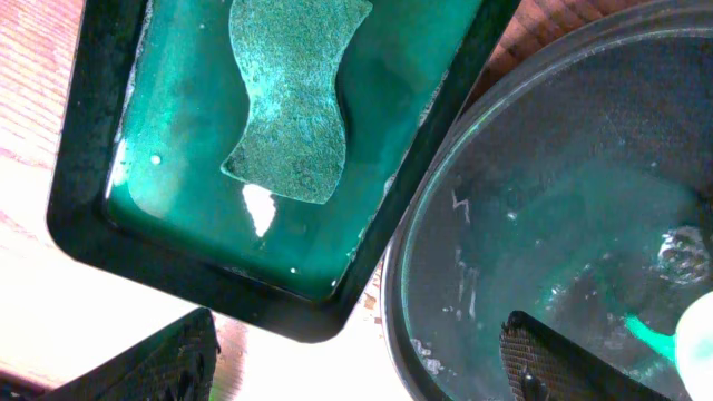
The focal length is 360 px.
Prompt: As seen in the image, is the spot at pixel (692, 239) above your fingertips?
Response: yes

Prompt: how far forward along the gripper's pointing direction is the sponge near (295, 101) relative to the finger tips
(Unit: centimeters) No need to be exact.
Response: about 13 centimeters

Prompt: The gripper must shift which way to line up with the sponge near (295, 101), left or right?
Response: left

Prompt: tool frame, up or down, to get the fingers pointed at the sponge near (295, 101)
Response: up

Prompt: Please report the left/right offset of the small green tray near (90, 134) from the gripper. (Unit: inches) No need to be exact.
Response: 6 inches left

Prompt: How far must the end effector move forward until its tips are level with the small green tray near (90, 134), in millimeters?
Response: about 129 millimeters

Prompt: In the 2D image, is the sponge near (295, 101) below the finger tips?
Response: no

